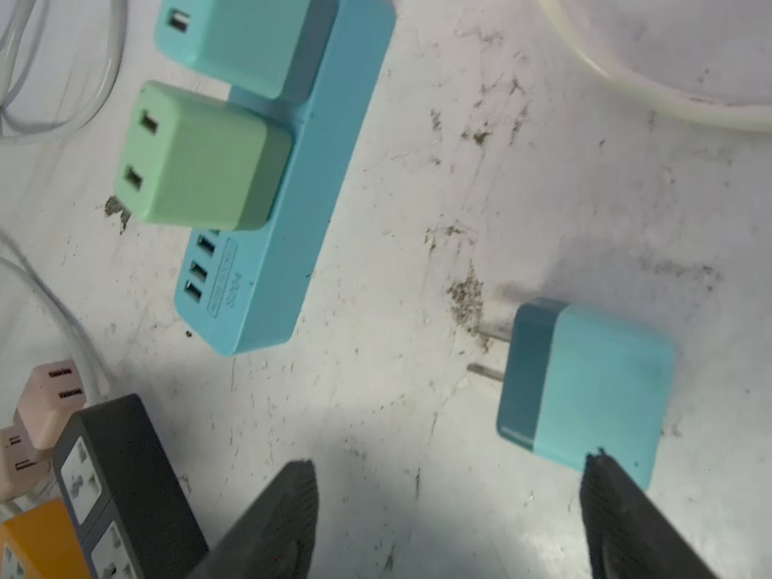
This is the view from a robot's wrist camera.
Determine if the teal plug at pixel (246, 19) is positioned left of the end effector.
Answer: yes
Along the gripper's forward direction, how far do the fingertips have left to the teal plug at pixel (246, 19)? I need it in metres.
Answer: about 0.088 meters
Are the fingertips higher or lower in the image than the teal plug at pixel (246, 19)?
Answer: lower
